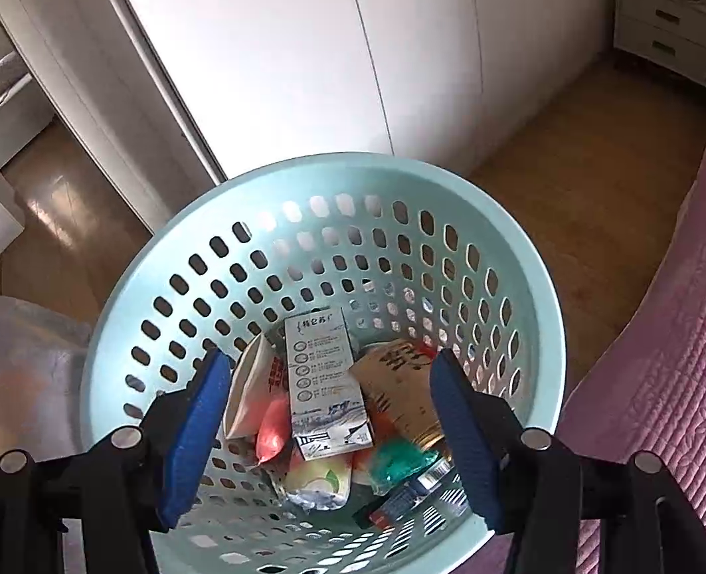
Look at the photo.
### Quick sanity check: the pale turquoise perforated basket at [216, 213] more than 20 cm out from the camera?
yep

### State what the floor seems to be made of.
It seems to be made of wood or a wood-look material.

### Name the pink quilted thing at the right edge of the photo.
A quilted fabric cover

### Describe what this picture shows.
A two-fingered gripper is held over a round basket containing a carton and assorted packets, with a wooden floor, white panels and a pink quilted cover around it.

